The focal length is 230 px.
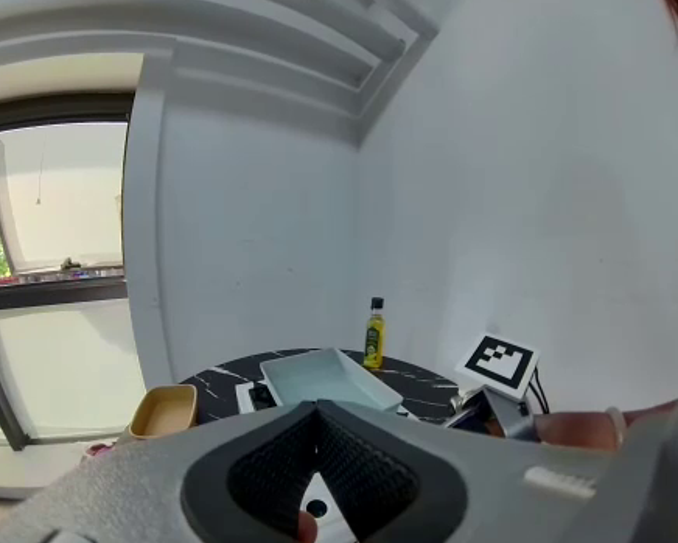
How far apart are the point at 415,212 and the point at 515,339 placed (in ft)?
1.94

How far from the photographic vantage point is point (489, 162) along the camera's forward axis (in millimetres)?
683

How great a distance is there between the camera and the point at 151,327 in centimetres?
67.3

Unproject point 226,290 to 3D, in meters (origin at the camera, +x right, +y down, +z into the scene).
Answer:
(-0.440, 0.070, 0.855)

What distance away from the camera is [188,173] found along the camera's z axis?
72.7cm

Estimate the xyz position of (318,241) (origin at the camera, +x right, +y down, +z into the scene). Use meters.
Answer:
(-0.097, -0.139, 1.085)

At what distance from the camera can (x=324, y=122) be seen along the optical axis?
1033 millimetres

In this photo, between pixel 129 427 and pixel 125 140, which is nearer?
pixel 129 427

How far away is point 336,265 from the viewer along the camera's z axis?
1165 mm

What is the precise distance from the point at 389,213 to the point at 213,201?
0.73 m

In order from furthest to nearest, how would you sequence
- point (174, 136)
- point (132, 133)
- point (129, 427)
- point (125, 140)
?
point (125, 140) > point (174, 136) > point (132, 133) > point (129, 427)

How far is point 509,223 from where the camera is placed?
2.141 feet

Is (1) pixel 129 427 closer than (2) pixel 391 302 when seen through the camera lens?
Yes

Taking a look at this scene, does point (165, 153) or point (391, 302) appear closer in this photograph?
point (165, 153)

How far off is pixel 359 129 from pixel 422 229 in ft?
2.18

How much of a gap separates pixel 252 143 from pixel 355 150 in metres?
0.54

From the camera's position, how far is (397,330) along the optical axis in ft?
3.36

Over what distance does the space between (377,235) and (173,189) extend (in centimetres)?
87.1

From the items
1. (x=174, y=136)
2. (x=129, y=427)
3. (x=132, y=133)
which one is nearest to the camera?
(x=129, y=427)

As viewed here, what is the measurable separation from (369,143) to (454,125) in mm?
454

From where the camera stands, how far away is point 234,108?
78.5 cm

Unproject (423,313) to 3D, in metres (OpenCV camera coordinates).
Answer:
(0.343, 0.167, 0.916)

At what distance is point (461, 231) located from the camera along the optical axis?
785 millimetres
